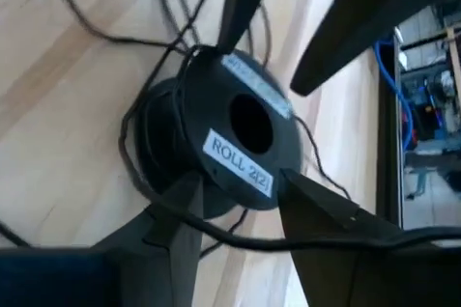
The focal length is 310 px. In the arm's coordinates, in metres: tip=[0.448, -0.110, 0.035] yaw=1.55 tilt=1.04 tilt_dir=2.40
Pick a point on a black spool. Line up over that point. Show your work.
Black spool: at (203, 100)
Going straight down, the gripper lands at: (234, 184)
Offset right in the picture ~ -0.015 m
Offset up in the picture ~ 0.029 m
Picture right, in the arm's axes = (cos(yaw), sin(yaw)) = (cos(1.55), sin(1.55)) = (0.021, 1.000)
Picture up, in the arm's axes = (-sin(yaw), cos(yaw)) = (-1.000, 0.021)
Move = offset right * picture right + offset up * picture up = -0.015 * (0.021, 1.000) + 0.029 * (-1.000, 0.021) = (-0.029, -0.014) m
New position = tip + move = (0.448, -0.110) + (-0.029, -0.014) = (0.419, -0.124) m
Distance to move = sqrt((-0.029)**2 + (-0.014)**2) = 0.032 m
Lined up before the move (within 0.02 m)? 0.032 >= 0.02, so no
